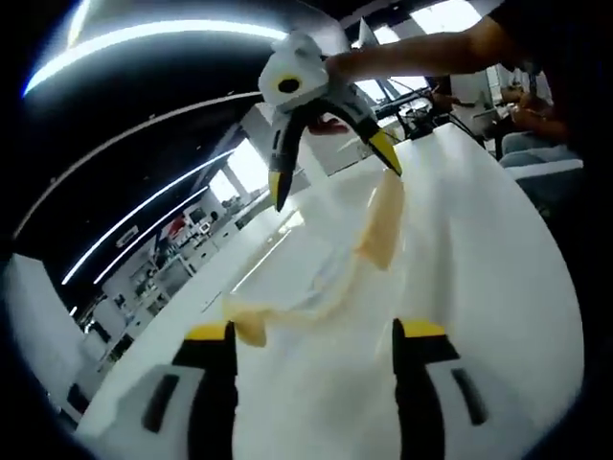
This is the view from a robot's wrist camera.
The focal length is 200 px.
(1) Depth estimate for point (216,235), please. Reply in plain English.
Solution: The z-distance from the camera to point (216,235) is 101.6 in.
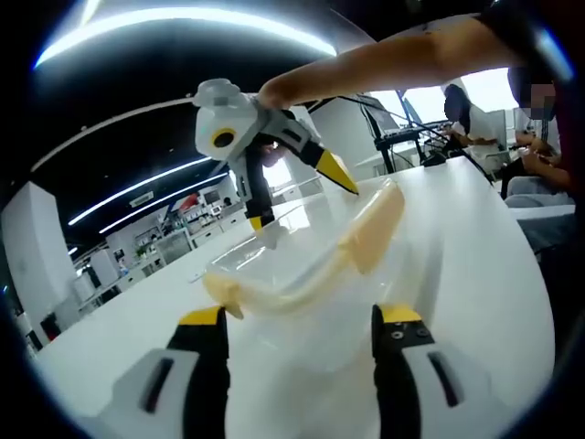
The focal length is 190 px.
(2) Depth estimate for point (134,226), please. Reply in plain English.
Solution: The z-distance from the camera to point (134,226) is 186.9 in.
